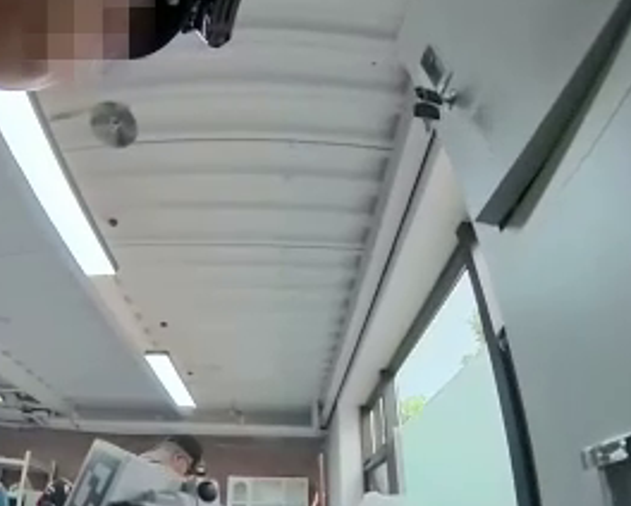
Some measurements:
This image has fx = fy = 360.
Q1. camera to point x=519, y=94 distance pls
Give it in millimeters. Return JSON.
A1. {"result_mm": 238}

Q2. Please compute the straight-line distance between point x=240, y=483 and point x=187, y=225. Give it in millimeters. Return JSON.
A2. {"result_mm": 3297}

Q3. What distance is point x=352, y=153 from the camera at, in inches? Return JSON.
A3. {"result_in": 76.9}

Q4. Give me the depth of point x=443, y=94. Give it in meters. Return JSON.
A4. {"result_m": 0.371}

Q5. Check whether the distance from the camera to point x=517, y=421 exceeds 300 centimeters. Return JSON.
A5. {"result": false}

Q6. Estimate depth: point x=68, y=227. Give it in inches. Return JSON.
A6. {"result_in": 67.6}

